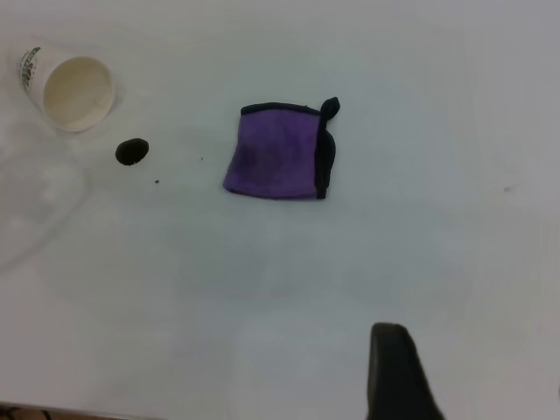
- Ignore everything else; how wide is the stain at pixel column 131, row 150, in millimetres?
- about 36 millimetres
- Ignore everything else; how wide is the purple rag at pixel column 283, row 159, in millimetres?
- about 108 millimetres
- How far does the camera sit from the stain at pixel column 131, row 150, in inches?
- about 24.1 inches
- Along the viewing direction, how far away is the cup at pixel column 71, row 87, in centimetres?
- about 59.5 centimetres
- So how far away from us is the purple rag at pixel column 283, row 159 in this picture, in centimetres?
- about 58.5 centimetres
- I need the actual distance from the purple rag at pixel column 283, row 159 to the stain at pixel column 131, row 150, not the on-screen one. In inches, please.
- about 6.9 inches
